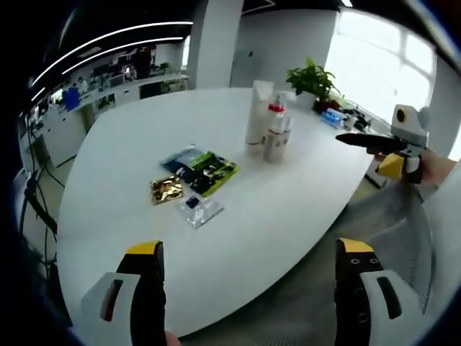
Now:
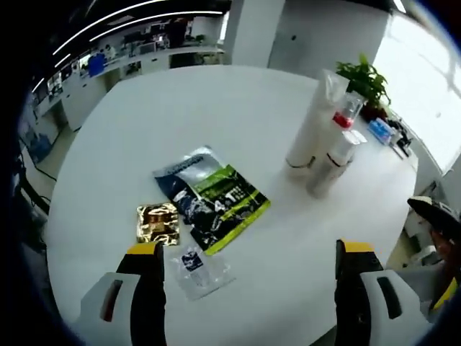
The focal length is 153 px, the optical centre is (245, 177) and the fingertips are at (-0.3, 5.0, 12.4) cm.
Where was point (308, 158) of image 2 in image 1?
[260, 138]
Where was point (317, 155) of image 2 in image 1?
[264, 134]
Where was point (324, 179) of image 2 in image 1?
[271, 146]
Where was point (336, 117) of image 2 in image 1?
[271, 107]
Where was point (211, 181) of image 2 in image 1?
[199, 161]
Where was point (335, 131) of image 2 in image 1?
[271, 115]
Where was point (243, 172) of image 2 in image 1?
[218, 153]
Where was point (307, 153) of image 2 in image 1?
[258, 134]
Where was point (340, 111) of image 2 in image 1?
[273, 103]
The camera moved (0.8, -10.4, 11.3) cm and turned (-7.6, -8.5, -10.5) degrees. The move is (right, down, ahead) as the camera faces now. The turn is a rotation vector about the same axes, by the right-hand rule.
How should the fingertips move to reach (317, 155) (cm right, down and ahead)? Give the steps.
In image 1: (264, 134)
Lens distortion: small
Corrected for the turn = (264, 134) rotated by (7.6, 8.5, 10.5) degrees = (299, 116)
Disparity in y = 116 - 155 = -39 px
Pixels from centre = 116 - 177 = -61 px
Depth = (focal length * move down - pixels from centre * move ahead) / disparity = (153 * (-10.4) - (-61) * 11.3) / (-39) = (-1591.2 - (-689.3)) / (-39) = -901.9 / (-39) = 23.1 cm
Right of the camera: about 11.8 cm
Down from the camera: about -3.7 cm
From the fingertips = (right, down, depth) - fingertips = (11.8, -3.7, 23.1) - (-0.3, 5.0, 12.4) = (12.1, -8.7, 10.7) cm
Would closing now pinch that exact spot? no
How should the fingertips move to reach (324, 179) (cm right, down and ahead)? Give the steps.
In image 1: (271, 146)
Lens distortion: small
Corrected for the turn = (271, 146) rotated by (7.6, 8.5, 10.5) degrees = (304, 130)
Disparity in y = 130 - 179 = -49 px
Pixels from centre = 130 - 177 = -47 px
Depth = (focal length * move down - pixels from centre * move ahead) / disparity = (153 * (-10.4) - (-47) * 11.3) / (-49) = (-1591.2 - (-531.1)) / (-49) = -1060.1 / (-49) = 21.6 cm
Right of the camera: about 12.3 cm
Down from the camera: about 0.3 cm
From the fingertips = (right, down, depth) - fingertips = (12.3, 0.3, 21.6) - (-0.3, 5.0, 12.4) = (12.6, -4.7, 9.2) cm
Would closing now pinch that exact spot? no
